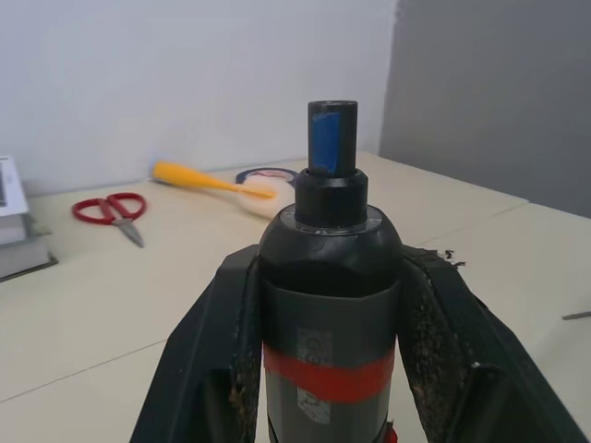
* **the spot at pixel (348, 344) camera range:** 7.7cm
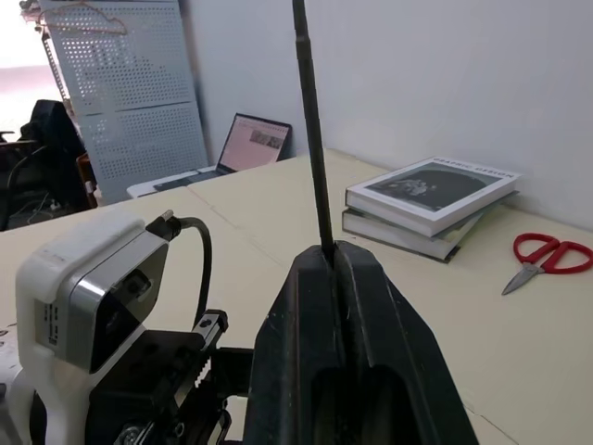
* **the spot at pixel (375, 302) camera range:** 6.8cm
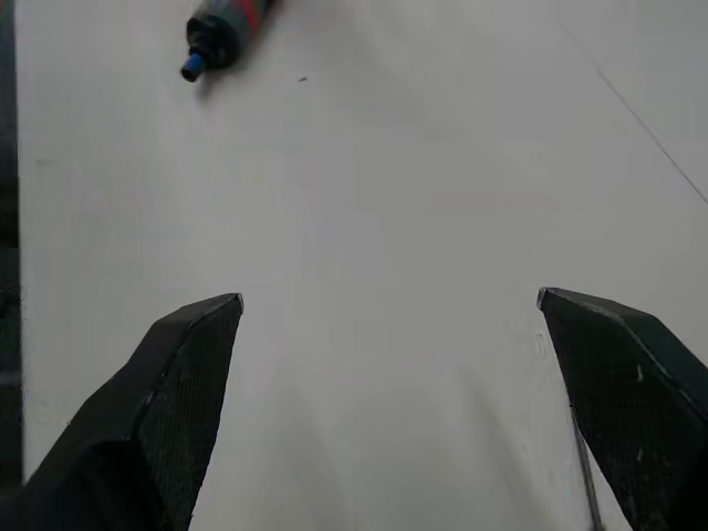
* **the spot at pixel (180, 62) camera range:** 27.7cm
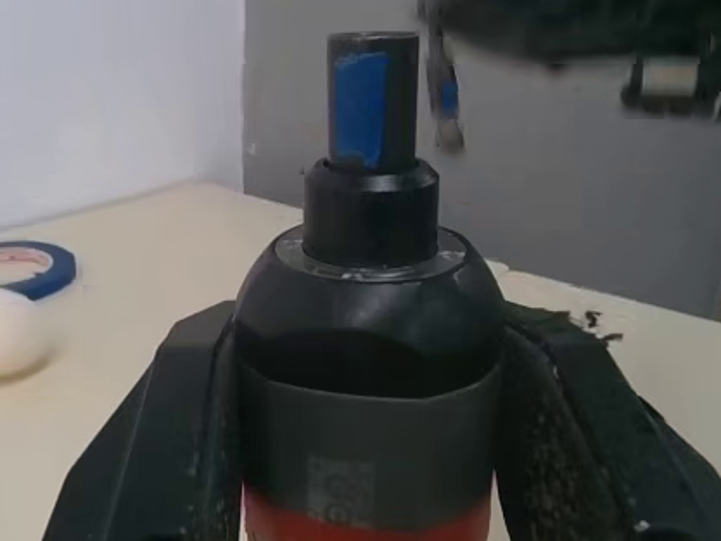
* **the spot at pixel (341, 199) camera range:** 7.8cm
